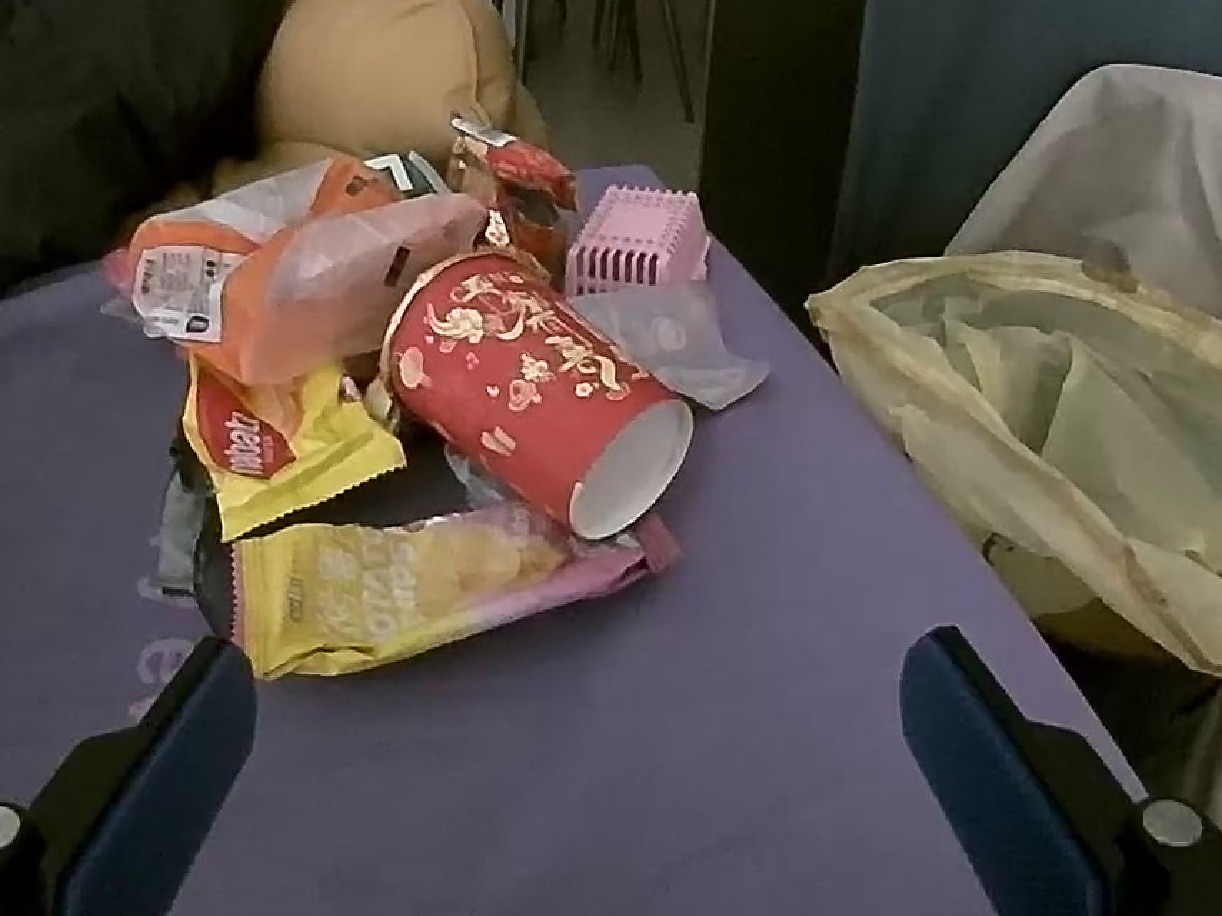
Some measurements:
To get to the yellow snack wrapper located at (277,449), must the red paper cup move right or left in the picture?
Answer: left
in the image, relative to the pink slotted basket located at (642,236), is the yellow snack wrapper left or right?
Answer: left
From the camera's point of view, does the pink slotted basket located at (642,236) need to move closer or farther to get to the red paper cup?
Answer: closer
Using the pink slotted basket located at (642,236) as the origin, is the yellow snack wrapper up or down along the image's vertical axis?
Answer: down
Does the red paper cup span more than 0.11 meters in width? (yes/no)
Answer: No
